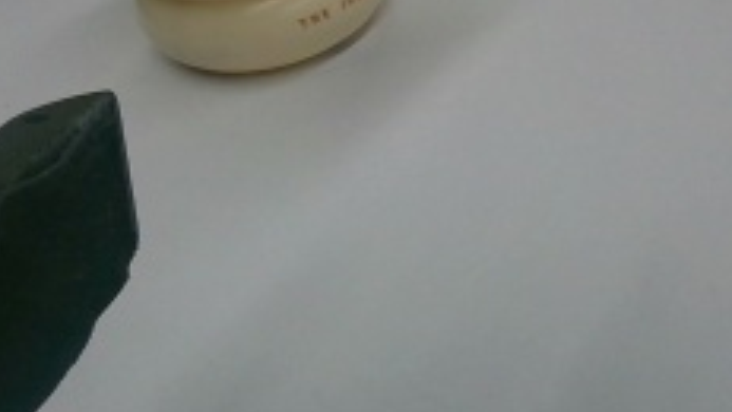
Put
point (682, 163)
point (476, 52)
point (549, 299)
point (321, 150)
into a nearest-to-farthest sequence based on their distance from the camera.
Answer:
point (549, 299) → point (682, 163) → point (321, 150) → point (476, 52)

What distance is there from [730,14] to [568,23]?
5.7 centimetres

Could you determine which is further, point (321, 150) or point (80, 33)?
point (80, 33)

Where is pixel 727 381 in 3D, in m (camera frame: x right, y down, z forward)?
(0.078, 0.038, 0.147)

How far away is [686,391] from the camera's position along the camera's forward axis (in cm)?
14.8

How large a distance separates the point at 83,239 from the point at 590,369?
116mm

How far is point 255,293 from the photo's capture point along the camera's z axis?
0.616 feet

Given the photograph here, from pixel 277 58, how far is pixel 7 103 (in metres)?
0.12

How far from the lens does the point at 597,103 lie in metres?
0.22

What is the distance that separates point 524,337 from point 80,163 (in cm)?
11.5

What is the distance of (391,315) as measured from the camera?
0.574 ft

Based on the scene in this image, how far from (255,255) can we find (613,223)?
0.10 meters

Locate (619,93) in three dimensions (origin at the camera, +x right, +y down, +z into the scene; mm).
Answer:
(83, -37, 218)

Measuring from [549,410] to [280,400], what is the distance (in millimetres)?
61

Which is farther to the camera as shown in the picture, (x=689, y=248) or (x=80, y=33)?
(x=80, y=33)

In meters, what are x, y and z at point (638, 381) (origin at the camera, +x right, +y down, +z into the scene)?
(0.060, 0.039, 0.151)

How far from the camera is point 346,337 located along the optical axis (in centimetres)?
17.3

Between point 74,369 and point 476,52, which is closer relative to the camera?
point 74,369

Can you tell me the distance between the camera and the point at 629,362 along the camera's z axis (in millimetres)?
155

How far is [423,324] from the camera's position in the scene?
17.2cm

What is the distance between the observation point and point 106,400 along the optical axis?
17.3 centimetres

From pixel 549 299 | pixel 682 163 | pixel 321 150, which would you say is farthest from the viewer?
pixel 321 150

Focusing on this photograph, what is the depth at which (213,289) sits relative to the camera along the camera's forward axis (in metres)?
0.19
